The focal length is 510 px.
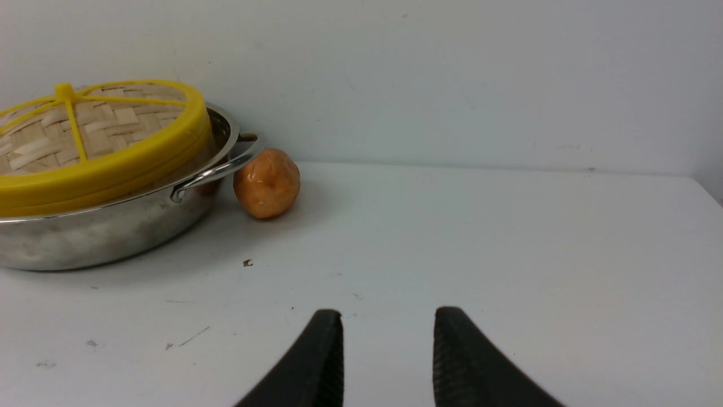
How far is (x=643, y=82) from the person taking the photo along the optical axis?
519 millimetres

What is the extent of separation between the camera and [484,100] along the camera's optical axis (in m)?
0.55

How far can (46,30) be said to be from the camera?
0.57 meters

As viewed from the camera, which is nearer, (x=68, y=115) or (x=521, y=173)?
(x=68, y=115)

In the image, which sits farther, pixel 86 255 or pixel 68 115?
pixel 68 115

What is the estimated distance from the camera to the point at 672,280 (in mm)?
407

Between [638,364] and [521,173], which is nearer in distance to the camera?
[638,364]

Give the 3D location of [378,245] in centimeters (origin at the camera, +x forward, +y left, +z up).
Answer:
(45.5, -0.5, -2.9)

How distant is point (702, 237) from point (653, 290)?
0.11m

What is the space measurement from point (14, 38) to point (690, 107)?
0.74 metres

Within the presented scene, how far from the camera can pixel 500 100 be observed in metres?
0.55

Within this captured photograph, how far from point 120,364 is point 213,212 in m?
0.20

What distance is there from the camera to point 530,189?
1.772ft

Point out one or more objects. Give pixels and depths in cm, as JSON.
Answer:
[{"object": "pot", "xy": [101, 232], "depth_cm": 39.4}]

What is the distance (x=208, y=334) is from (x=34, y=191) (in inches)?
6.32

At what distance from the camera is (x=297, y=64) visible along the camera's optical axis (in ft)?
1.83

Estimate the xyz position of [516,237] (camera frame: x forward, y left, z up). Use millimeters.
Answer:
(462, -130, -22)

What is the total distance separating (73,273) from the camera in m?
0.43
